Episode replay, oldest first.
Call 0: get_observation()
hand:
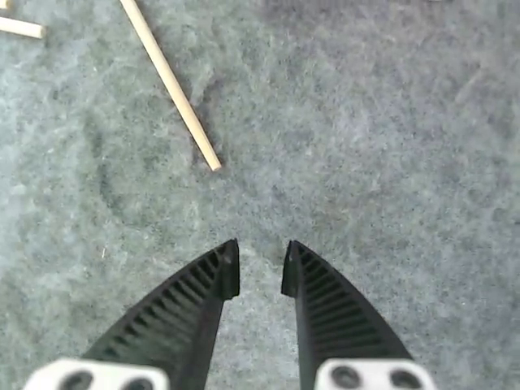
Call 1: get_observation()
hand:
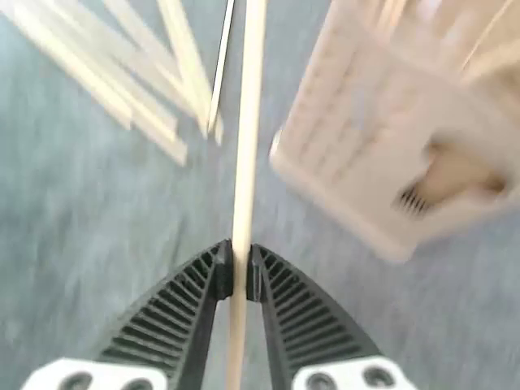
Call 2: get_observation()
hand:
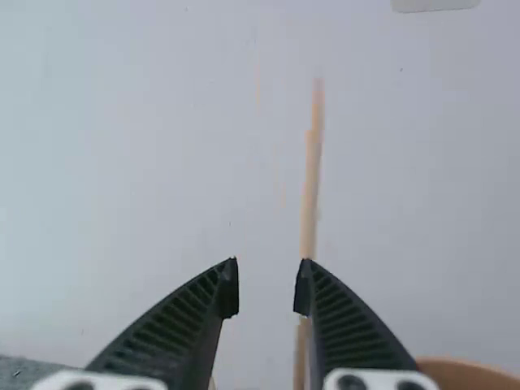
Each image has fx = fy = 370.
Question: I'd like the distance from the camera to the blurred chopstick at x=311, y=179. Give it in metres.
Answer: 0.306

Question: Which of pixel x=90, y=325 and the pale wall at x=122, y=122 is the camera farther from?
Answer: pixel x=90, y=325

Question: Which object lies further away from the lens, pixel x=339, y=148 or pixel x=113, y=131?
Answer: pixel x=113, y=131

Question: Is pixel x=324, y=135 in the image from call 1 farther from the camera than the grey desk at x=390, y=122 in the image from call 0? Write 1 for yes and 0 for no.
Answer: 1

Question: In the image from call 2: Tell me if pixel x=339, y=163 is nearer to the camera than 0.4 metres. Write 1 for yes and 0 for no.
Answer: 1

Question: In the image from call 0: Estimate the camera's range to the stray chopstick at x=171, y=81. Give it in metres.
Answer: 0.173

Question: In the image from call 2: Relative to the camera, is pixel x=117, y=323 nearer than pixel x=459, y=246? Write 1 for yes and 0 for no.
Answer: 0

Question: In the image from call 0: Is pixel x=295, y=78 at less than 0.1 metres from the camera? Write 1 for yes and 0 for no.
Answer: 0

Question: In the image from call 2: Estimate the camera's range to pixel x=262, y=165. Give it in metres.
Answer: 0.316

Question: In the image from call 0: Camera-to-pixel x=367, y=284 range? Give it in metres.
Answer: 0.166

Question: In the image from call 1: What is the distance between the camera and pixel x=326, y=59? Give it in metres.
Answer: 0.197

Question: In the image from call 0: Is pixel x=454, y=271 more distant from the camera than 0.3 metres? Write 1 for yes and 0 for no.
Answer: 0

